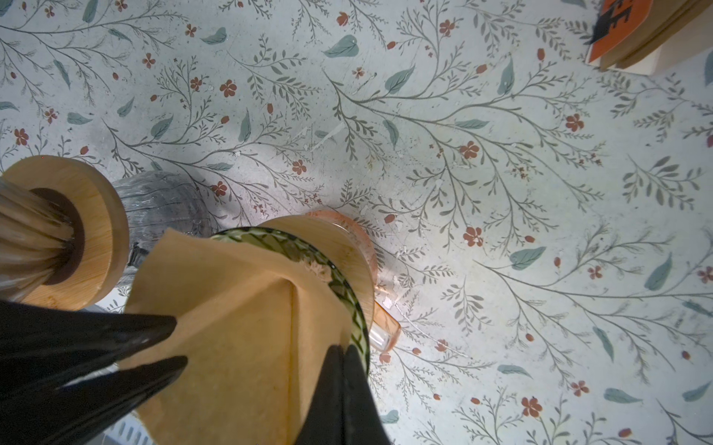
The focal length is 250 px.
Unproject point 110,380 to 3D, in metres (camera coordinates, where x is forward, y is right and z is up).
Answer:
(0.072, -0.067, -0.044)

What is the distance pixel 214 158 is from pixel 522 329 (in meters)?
0.343

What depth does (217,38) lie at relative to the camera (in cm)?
25.3

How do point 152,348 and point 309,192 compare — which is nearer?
point 152,348

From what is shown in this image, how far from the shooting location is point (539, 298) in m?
0.232

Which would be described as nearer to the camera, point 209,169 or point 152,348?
point 152,348

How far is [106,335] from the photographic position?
3.14 inches

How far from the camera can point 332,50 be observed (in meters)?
0.241

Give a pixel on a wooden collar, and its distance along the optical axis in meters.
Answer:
(97, 215), 0.159 meters

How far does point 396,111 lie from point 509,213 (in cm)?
13.9

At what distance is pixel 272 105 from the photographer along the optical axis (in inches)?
9.87

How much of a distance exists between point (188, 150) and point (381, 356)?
0.284m

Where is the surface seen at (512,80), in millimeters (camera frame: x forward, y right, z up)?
(224, 152, 115)

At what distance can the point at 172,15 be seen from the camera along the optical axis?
0.843ft

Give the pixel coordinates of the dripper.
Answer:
[308, 250]

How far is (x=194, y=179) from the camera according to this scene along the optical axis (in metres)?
0.265

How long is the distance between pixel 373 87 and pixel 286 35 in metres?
0.098

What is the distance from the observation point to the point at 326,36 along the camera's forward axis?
0.241 m

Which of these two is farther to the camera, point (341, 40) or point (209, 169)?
point (209, 169)
